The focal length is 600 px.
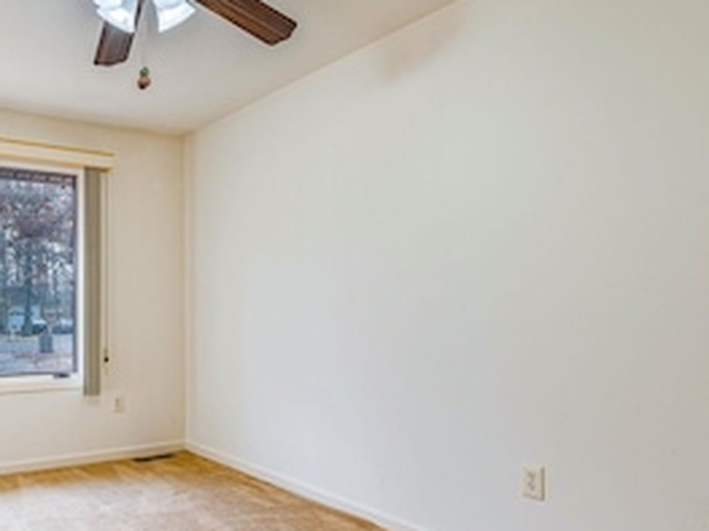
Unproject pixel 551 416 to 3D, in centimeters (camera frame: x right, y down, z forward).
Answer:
(68, 59, 250)

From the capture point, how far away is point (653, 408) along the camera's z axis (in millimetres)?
2289

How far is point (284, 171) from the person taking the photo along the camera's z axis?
12.0ft

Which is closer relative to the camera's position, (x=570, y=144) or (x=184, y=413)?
(x=570, y=144)

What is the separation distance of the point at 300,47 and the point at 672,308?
198 centimetres

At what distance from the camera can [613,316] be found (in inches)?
94.4

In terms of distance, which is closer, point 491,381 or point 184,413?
point 491,381

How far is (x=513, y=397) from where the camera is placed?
260 centimetres

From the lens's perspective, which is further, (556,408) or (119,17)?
(556,408)

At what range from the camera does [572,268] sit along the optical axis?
250cm

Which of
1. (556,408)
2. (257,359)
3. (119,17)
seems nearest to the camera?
(119,17)

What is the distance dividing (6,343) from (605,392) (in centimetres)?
325

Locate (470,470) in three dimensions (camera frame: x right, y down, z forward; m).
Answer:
(0.45, 0.88, 2.69)

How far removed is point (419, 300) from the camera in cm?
293

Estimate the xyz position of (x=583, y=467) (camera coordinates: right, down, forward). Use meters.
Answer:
(0.77, 0.75, 2.41)

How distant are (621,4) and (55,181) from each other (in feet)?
10.3

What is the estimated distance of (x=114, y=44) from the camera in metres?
2.29

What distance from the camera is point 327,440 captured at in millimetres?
3279

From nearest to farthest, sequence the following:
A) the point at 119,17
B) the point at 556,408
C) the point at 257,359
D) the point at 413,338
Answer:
the point at 119,17 → the point at 556,408 → the point at 413,338 → the point at 257,359

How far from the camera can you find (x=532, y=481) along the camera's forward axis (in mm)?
2518

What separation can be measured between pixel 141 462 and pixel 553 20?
3287 millimetres

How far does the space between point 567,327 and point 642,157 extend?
606 mm

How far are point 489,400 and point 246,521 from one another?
4.21 ft
